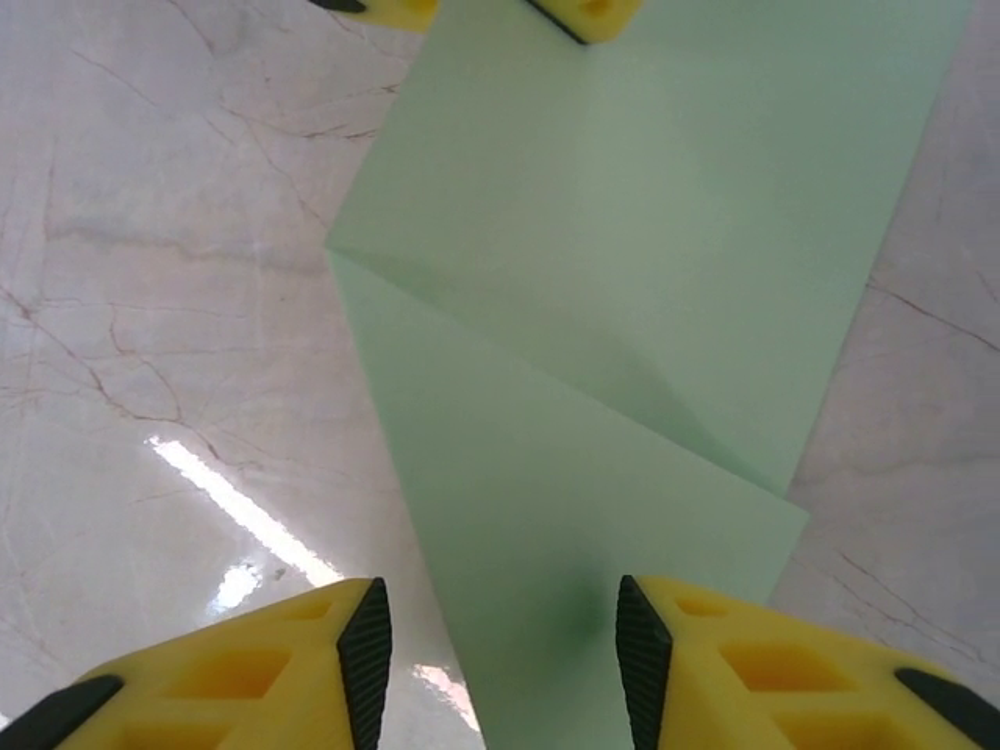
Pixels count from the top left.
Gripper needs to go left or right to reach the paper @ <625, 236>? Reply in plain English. That's right.
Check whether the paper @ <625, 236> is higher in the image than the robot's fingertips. Yes.
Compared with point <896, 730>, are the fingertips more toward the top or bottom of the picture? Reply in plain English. The fingertips are nearer the top of the picture than point <896, 730>.
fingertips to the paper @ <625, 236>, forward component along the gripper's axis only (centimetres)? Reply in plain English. It's 5.0 cm.
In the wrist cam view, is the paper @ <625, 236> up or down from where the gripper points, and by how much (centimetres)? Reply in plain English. Estimate: 4.5 cm up.
